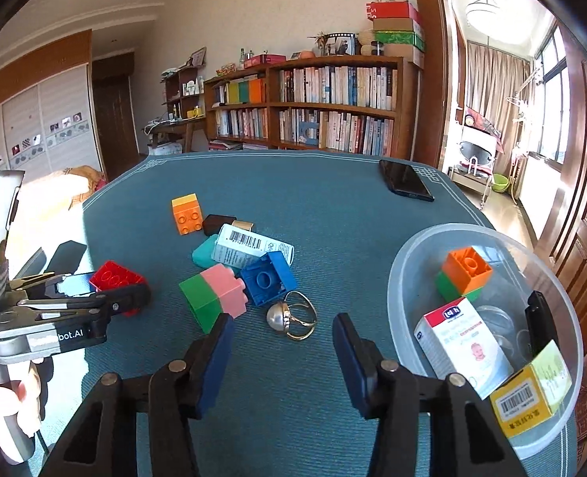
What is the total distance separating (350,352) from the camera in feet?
0.27

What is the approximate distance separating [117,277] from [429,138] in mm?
1274

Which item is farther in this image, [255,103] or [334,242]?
[255,103]

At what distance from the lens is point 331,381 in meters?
0.13

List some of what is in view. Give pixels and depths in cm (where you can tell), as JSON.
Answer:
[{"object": "white box", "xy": [464, 348], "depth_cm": 11.4}, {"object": "yellow box", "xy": [527, 398]}, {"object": "orange-green block", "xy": [464, 278], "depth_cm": 14.7}]

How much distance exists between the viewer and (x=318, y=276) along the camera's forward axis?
0.682 ft

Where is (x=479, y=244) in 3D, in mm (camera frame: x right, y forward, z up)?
(195, 200, -2)

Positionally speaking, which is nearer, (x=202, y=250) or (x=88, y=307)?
(x=88, y=307)

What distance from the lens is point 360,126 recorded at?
3.468 ft

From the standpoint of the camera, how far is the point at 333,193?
34.5 centimetres

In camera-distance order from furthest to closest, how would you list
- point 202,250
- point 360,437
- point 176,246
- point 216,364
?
1. point 176,246
2. point 202,250
3. point 360,437
4. point 216,364

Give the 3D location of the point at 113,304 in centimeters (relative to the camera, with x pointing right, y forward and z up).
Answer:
(-11.7, 12.1, -4.1)

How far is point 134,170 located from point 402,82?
3.257ft

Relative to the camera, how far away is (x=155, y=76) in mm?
2507

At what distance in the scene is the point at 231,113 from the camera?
5.451ft

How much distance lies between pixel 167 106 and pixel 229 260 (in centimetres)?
293.3

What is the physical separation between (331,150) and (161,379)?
1.28m

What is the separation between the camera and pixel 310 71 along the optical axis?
1.09 m
